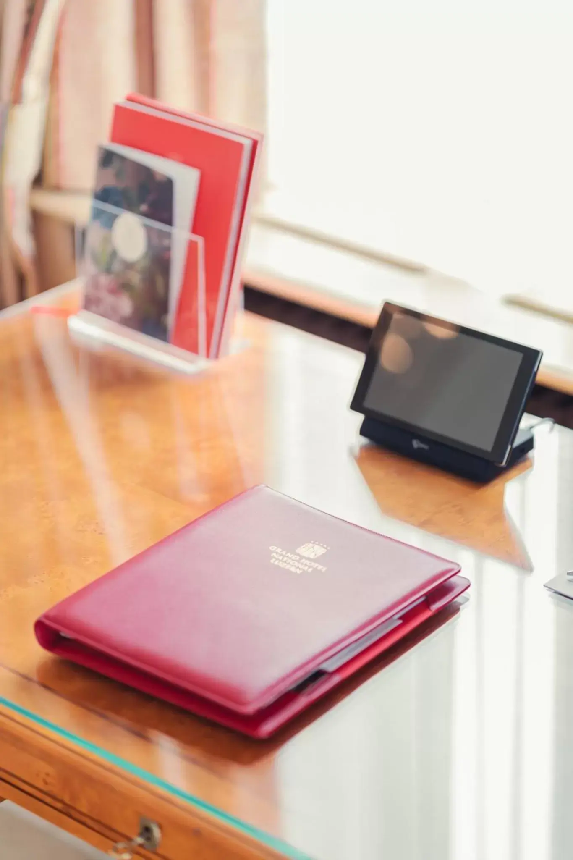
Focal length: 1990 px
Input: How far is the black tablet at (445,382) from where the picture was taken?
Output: 2.171 metres
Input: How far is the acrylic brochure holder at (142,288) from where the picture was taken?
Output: 2.420 metres
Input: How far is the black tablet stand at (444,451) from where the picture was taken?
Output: 2.174 metres
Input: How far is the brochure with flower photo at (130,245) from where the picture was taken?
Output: 2.417 metres
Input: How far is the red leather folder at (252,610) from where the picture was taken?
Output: 1.901 metres
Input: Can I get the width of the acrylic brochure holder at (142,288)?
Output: 0.239 metres
